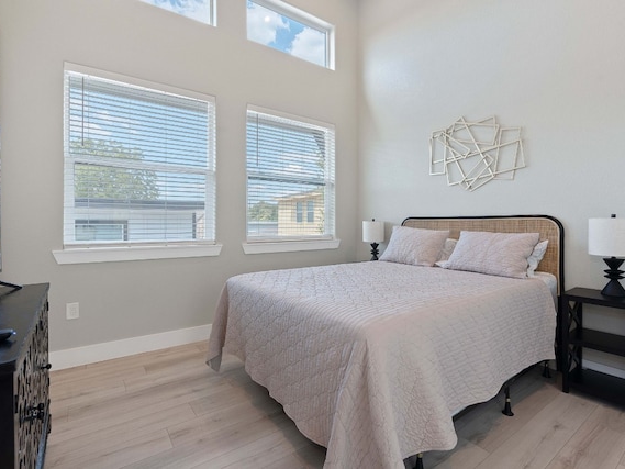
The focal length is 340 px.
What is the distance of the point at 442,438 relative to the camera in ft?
4.28

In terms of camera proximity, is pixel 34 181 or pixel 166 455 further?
pixel 34 181

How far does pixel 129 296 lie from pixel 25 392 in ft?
6.28

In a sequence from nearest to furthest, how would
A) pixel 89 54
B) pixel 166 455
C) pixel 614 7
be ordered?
pixel 166 455
pixel 614 7
pixel 89 54

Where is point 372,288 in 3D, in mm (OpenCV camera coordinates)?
(369, 326, 2041)

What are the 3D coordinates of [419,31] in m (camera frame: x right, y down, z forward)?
(1.11, -2.11, 3.49)

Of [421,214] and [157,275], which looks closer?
[157,275]

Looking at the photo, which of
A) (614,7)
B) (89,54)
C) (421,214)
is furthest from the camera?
(421,214)

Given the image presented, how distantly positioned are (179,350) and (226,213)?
1.28 meters

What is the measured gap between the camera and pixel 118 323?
110 inches

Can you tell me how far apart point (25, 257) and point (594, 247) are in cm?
380

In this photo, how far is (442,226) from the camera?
3245 millimetres

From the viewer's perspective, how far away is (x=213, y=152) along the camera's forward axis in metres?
3.23

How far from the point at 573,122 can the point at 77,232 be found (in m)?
3.80

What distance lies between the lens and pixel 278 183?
3700mm

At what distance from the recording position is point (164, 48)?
2944 millimetres

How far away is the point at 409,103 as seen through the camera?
3580mm

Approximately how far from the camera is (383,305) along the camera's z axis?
159cm

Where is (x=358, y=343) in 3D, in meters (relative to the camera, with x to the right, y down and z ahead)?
(0.18, 0.42, 1.29)

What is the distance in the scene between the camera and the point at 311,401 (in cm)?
150

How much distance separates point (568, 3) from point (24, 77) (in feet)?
12.8

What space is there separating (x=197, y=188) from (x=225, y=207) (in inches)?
12.0

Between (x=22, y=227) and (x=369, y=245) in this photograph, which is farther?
(x=369, y=245)
